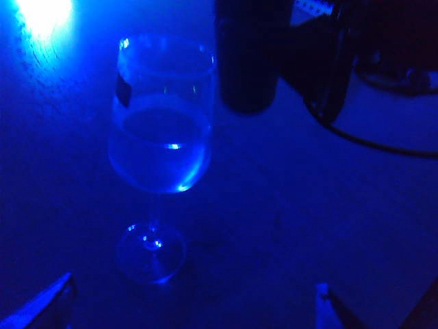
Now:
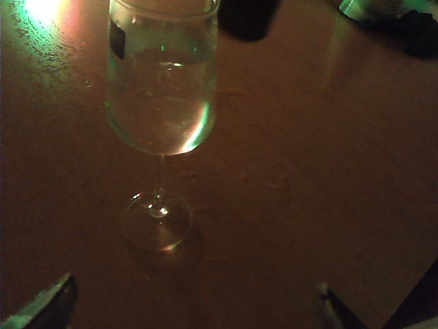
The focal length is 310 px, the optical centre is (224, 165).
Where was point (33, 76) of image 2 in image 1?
[34, 108]
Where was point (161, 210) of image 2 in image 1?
[156, 243]
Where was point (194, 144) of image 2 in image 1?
[189, 184]
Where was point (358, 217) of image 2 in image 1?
[348, 251]
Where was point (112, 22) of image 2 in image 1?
[119, 76]
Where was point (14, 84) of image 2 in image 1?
[15, 115]
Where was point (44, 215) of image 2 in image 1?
[40, 247]
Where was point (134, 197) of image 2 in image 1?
[129, 228]
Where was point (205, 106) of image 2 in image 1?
[201, 148]
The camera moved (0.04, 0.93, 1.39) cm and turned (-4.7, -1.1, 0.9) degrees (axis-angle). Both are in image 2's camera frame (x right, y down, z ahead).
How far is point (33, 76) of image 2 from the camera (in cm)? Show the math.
Match in image 1: (34, 108)
Lens distortion: small
Without the rotation = (34, 108) rotated by (4.7, 1.1, -0.9) degrees = (38, 85)
Shift in y = 85 − 76 = 9 px, too small to triangulate
Depth ≈ 46.6 cm
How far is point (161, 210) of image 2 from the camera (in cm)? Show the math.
Match in image 1: (156, 243)
Lens distortion: small
Without the rotation = (156, 243) rotated by (4.7, 1.1, -0.9) degrees = (164, 217)
Shift in y = 217 − 210 = 7 px, too small to triangulate
Depth ≈ 34.0 cm
